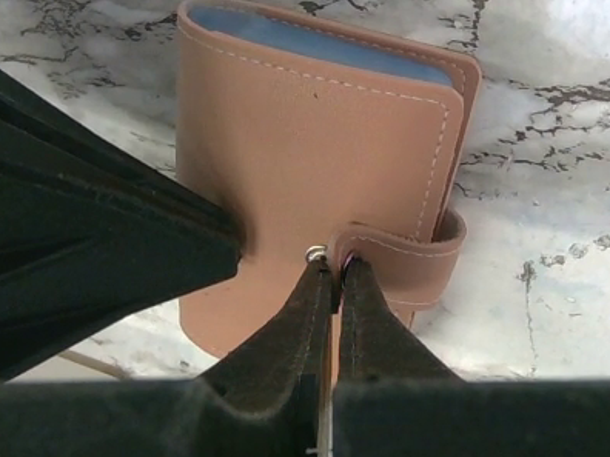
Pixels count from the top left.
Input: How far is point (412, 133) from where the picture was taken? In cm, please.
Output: About 12.6 cm
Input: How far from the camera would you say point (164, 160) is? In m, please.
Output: About 0.192 m
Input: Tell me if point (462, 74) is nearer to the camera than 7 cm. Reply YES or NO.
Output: NO
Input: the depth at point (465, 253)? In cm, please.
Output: About 17.1 cm
